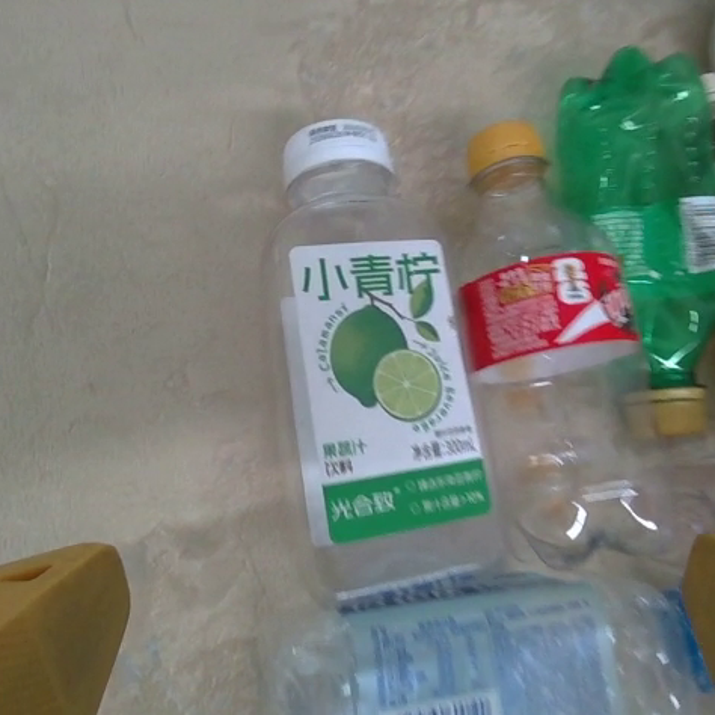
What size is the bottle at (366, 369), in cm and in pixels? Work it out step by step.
Physical size ≈ 15.3 cm
Edge pixels: (317, 124), (408, 580)
Size in pixels = √((408 − 317)² + (580 − 124)²) = 465 px
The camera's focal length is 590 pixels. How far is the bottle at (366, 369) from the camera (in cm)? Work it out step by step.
Distance from the camera = focal length × physical size / size in pixels = 590 × 15.3 / 465 = 19.4 cm
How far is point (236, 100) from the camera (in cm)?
24.2
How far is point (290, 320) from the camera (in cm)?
18.5
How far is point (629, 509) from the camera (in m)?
0.225
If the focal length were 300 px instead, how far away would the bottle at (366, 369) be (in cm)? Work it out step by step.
Distance from the camera = focal length × physical size / size in pixels = 300 × 15.3 / 465 = 9.9 cm
